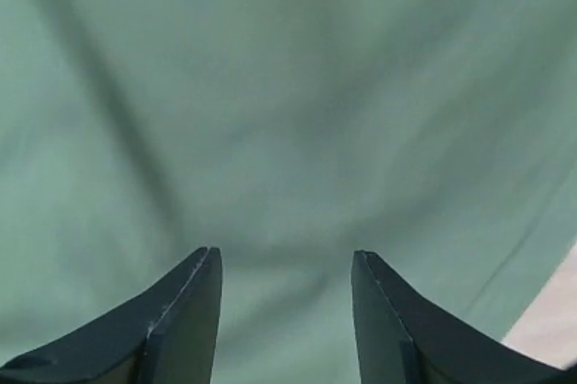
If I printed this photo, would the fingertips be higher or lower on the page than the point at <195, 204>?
Lower
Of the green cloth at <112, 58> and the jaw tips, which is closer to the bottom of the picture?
The jaw tips
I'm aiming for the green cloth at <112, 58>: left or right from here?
left
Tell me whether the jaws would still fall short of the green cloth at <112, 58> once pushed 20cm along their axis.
No
